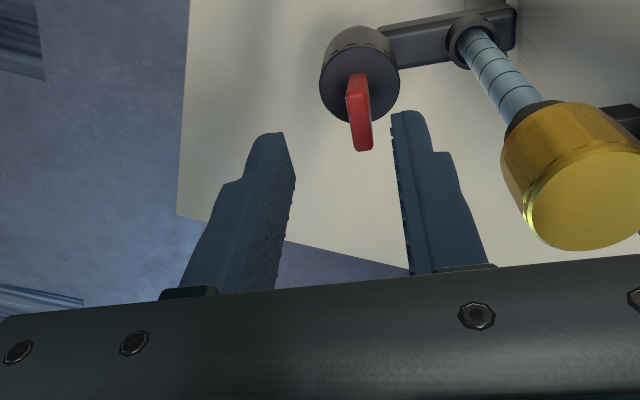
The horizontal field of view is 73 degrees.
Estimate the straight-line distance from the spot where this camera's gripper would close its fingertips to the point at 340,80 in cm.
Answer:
5.8

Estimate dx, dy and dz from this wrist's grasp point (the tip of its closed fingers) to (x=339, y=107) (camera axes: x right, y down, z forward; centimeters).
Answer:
(0.2, -2.5, 5.3)

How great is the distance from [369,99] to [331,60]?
0.02 metres

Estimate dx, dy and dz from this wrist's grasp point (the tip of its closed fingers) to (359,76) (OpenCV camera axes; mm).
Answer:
(10, -34, 34)

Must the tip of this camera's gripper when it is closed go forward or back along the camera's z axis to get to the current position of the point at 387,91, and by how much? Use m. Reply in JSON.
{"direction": "forward", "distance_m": 0.047}

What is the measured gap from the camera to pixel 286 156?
0.15 m

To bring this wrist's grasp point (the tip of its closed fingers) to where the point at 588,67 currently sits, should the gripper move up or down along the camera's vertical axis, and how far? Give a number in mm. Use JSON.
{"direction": "up", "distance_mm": 27}

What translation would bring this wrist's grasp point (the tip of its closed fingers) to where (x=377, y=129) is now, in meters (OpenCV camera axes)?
(0.042, -0.042, 0.220)

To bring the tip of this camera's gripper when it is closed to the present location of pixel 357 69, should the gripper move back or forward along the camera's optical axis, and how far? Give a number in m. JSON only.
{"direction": "forward", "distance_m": 0.042}

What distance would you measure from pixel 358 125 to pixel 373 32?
0.07 metres

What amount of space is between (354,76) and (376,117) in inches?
1.03

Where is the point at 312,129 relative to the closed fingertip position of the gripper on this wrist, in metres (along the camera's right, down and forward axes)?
(-0.014, -0.043, 0.224)

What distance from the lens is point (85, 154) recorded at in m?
1.34

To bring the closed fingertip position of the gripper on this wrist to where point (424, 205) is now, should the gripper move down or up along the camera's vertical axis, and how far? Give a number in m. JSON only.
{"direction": "down", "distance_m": 0.020}

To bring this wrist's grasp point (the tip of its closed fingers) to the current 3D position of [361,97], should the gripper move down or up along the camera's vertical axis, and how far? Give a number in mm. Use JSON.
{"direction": "up", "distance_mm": 20}

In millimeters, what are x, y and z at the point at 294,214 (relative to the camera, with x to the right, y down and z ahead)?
(-25, 14, 430)

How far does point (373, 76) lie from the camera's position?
0.20 metres

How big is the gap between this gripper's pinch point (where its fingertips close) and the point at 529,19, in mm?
121

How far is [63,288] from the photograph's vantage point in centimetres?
170.9

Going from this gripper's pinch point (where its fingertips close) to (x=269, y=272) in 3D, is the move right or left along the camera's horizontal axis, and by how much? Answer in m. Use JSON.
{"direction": "left", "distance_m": 0.020}
